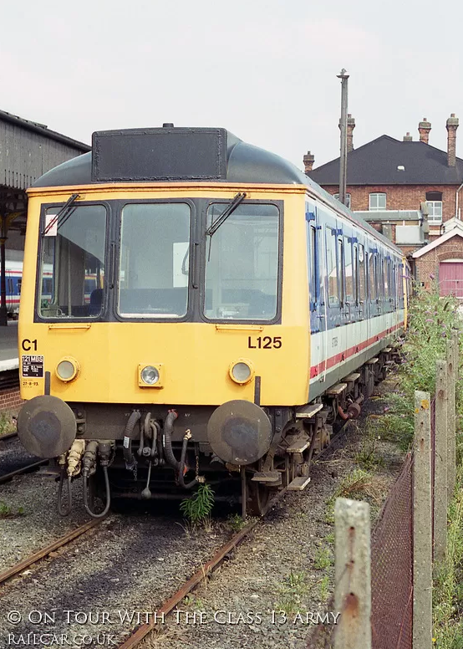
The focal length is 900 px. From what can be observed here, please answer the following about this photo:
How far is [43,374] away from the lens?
7.37m

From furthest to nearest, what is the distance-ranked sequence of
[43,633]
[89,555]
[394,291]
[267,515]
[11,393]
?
[394,291], [11,393], [267,515], [89,555], [43,633]

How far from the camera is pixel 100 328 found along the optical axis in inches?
286

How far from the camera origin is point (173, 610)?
555cm

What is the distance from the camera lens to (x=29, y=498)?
8.81 meters

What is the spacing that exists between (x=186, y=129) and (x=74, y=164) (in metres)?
1.05

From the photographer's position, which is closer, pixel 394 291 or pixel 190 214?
pixel 190 214

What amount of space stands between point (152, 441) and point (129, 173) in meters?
2.19

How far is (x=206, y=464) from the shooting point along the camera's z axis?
7.36 meters

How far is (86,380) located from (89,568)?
1535 millimetres

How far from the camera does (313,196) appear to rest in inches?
312

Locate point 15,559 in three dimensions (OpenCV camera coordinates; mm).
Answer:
(-1627, 1765, 6743)

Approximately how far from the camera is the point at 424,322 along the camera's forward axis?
42.0 feet

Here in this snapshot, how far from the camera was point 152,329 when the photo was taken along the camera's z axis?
7.17 metres

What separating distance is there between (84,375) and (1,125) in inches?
345

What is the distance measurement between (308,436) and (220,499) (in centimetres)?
132

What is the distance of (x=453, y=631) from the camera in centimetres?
510

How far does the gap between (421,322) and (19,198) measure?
11119mm

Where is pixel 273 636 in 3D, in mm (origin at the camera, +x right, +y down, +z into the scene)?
(248, 1832, 5259)

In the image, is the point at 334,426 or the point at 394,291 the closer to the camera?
the point at 334,426

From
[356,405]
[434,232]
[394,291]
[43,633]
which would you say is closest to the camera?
[43,633]

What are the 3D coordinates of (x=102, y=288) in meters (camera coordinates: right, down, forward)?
(-1.06, -0.29, 7.35)

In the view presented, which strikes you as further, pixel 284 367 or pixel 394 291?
pixel 394 291
